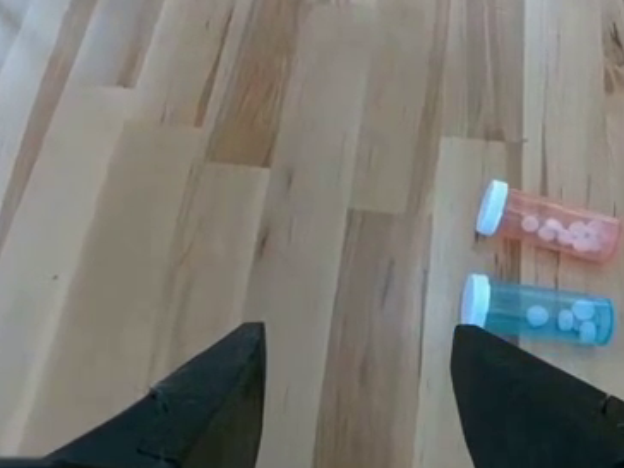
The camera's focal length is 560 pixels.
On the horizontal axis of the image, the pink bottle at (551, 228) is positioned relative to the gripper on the right.
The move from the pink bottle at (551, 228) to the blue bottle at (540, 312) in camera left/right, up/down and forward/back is 0.013 m to the left, 0.039 m down and 0.019 m back.
